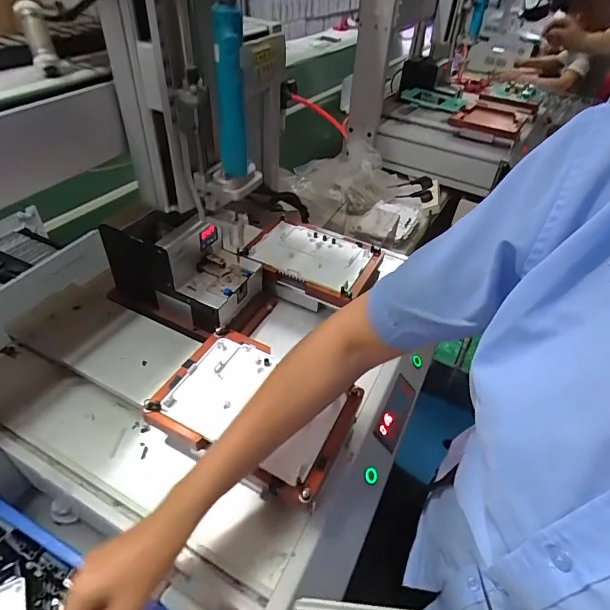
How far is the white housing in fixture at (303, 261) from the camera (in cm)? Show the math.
Opposite edges: (263, 237), (359, 275)
True size ≈ 17.8 cm
Size in pixels = √((359 - 263)² + (275 - 237)²) = 103 px
Focal length ≈ 410 px
Depth = focal length × true size / size in pixels = 410 × 17.8 / 103 = 70.9 cm
